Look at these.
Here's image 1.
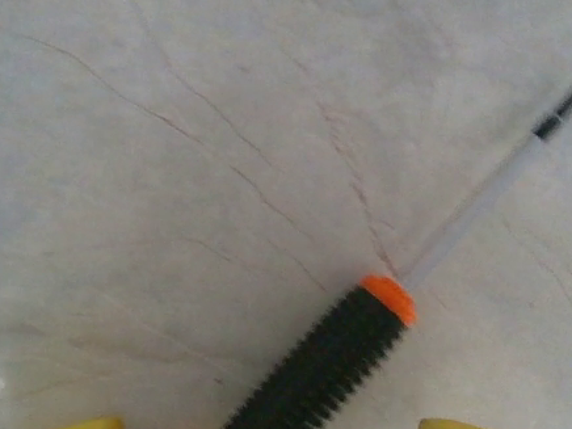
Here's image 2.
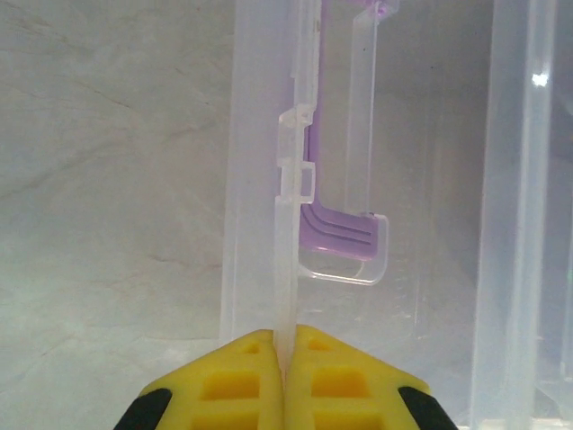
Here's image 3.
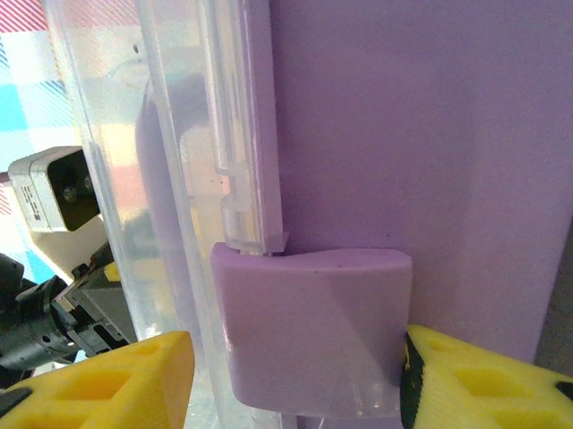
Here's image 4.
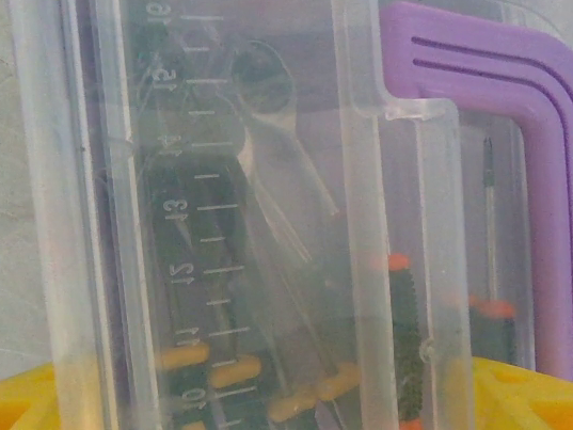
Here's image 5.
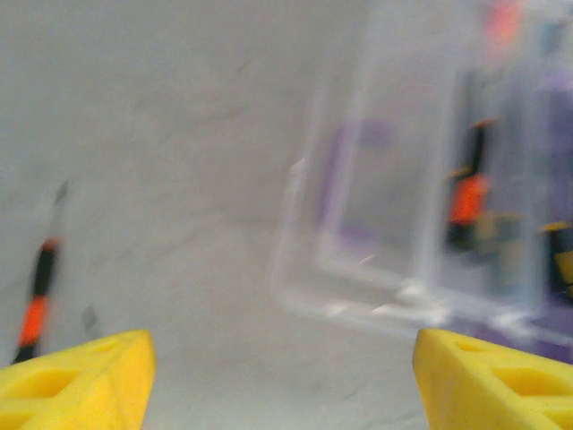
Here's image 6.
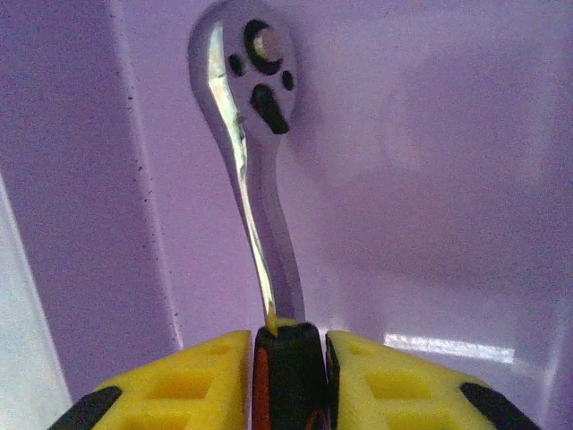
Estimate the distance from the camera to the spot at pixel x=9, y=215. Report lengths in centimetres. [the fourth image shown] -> About 16.1cm from the camera.
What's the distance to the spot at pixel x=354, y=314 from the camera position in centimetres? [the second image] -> Somewhere near 23.8cm.
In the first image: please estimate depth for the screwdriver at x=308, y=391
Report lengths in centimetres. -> I'd say 8.4cm.
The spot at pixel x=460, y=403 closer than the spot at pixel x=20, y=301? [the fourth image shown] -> yes
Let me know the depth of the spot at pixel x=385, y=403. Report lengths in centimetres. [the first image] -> The camera is 9.8cm from the spot at pixel x=385, y=403.
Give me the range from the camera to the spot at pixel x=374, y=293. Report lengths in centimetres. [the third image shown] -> 7.8cm from the camera.
